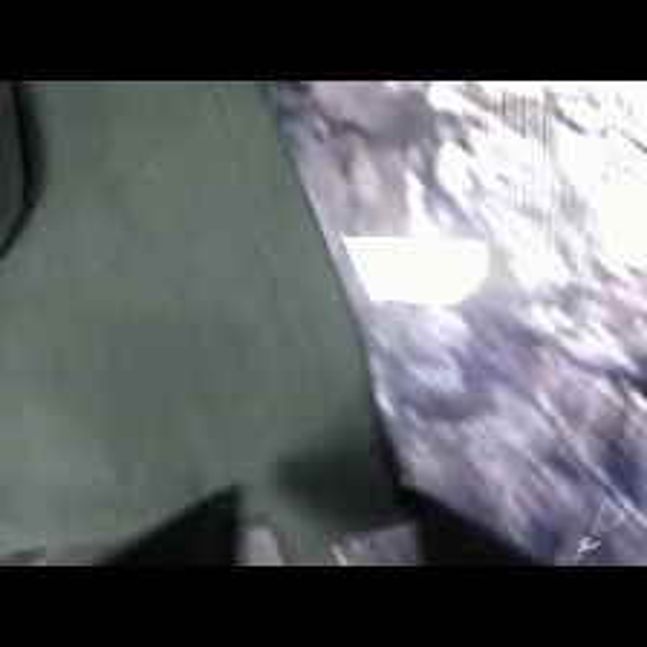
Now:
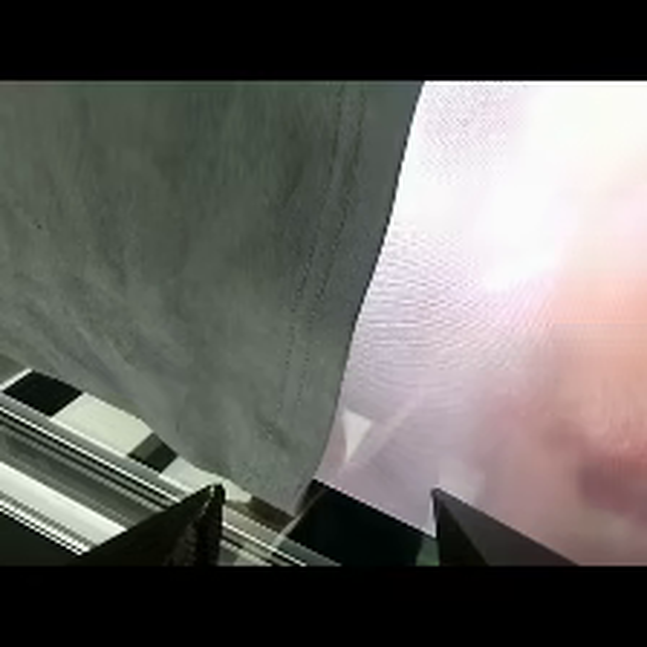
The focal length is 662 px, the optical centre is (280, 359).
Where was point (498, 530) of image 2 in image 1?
on the gripper
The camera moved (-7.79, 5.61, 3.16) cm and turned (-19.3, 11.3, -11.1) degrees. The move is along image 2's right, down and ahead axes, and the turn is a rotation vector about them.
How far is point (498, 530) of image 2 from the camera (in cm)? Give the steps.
Match in image 1: it moves with the camera, so can't triangulate
Estimated depth ≈ 15.7 cm
